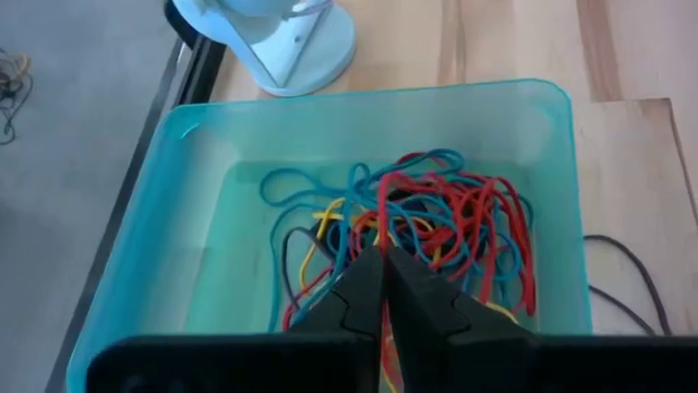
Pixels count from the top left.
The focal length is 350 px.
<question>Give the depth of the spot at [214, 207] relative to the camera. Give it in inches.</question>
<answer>I'd say 11.2 in.</answer>
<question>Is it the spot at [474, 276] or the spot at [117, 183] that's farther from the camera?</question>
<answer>The spot at [117, 183] is the more distant one.</answer>
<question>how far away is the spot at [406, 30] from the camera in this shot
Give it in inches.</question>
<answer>Roughly 11.9 in from the viewpoint.</answer>
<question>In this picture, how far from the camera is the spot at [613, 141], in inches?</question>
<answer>Approximately 8.7 in.</answer>
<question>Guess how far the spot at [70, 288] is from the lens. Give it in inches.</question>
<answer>Depth: 55.4 in.</answer>
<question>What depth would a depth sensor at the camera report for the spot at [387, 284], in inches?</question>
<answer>3.6 in or so.</answer>
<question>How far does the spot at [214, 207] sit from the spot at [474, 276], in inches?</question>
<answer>Estimated: 8.0 in.</answer>
